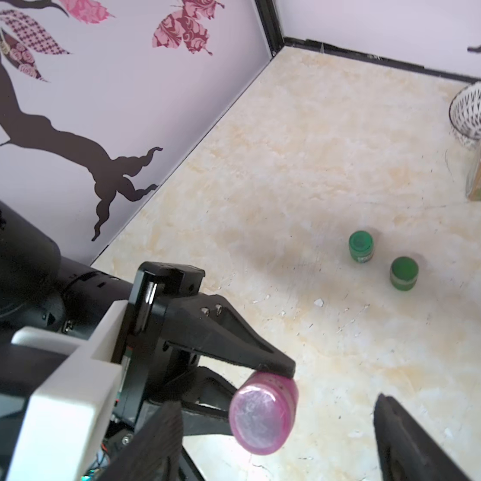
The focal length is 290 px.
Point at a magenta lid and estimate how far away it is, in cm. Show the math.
Position in the image: (265, 400)
Endpoints: (229, 407), (294, 420)
Apparent span = √((294 - 229)² + (420 - 407)²) = 66 px
Actual span ≈ 3.3 cm
Distance from the camera = focal length · actual span / apparent span = 290 · 3.3 / 66 = 14.5 cm
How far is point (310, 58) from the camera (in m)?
0.677
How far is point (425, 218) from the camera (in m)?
0.426
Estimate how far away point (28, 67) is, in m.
0.468
